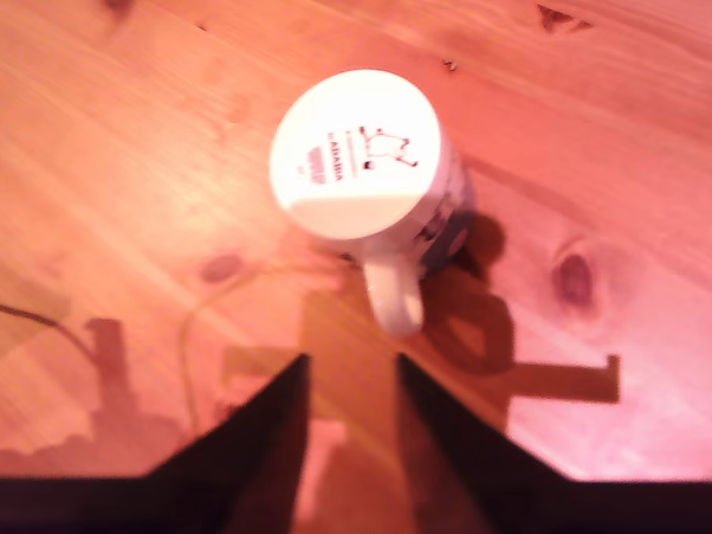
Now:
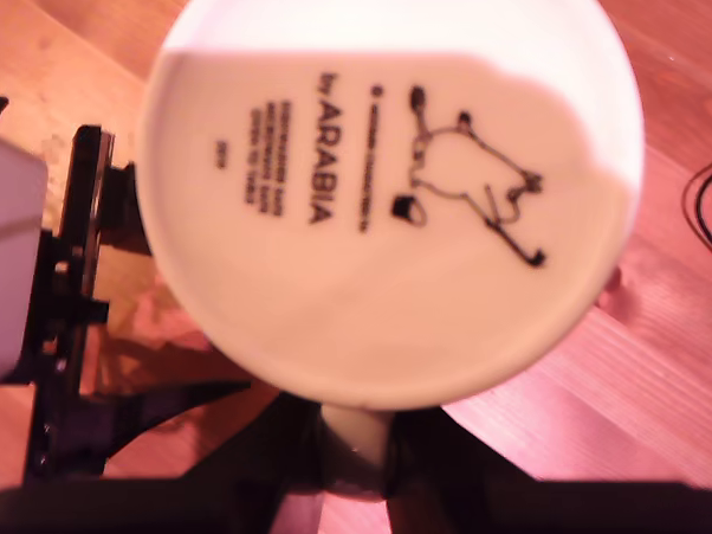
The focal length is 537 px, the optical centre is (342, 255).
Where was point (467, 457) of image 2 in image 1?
on the gripper
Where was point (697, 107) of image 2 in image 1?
out of view
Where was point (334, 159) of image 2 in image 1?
moved
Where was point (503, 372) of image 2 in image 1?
moved
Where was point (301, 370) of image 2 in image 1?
moved
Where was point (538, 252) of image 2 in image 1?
moved
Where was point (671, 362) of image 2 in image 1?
out of view
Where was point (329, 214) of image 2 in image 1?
moved
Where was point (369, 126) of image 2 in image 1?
moved
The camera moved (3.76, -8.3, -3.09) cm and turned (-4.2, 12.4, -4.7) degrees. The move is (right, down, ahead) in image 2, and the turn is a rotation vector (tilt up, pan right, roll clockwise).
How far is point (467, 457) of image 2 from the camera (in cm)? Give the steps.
Same point in image 1: it moves with the camera, so can't triangulate
Estimated depth ≈ 8.4 cm
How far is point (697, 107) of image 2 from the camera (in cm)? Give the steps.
Same point in image 1: out of view, so can't triangulate
Estimated depth ≈ 31.4 cm
